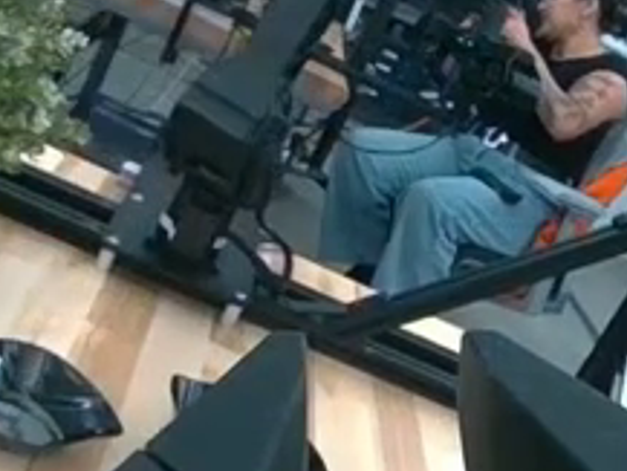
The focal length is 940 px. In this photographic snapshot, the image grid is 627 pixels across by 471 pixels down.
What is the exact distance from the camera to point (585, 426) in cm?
8.0

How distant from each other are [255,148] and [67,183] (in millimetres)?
185

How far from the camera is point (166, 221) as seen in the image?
30.09 inches

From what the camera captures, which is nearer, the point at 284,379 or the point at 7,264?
the point at 284,379

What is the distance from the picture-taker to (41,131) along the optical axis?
58.0cm

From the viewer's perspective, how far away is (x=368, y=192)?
255.6cm

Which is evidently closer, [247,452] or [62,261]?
[247,452]

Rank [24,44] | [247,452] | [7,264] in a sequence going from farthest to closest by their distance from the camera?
[7,264] → [24,44] → [247,452]

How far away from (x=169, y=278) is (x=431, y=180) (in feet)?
5.590

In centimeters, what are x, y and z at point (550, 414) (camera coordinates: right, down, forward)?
(2.1, 1.6, 8.3)

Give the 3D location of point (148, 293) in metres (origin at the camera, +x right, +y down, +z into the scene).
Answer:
(-0.130, 0.045, 0.739)

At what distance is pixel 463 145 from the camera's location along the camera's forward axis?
2.490 metres

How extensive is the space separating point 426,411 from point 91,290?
0.952ft

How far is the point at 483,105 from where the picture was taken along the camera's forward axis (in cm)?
265.6

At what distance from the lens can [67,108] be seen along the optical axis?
59.9 centimetres

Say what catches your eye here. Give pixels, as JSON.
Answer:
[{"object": "person", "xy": [530, 122]}]

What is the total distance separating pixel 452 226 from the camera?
94.05 inches

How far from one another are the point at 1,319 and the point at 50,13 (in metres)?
0.200
